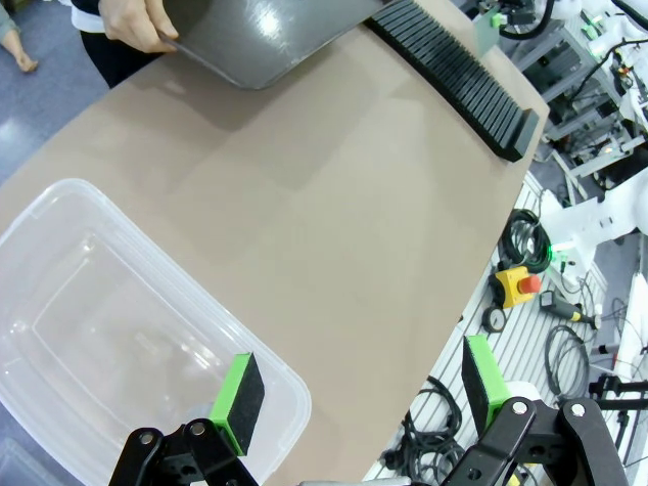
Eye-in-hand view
From the viewpoint, the surface at <555, 131> is farther than the surface at <187, 90> by approximately 1.806 metres.
The surface at <306, 259> has a depth from the camera of 0.470 metres.
The camera is separated from the surface at <81, 361> by 0.336 metres.
The camera sees the surface at <276, 49> at a depth of 0.438 metres.
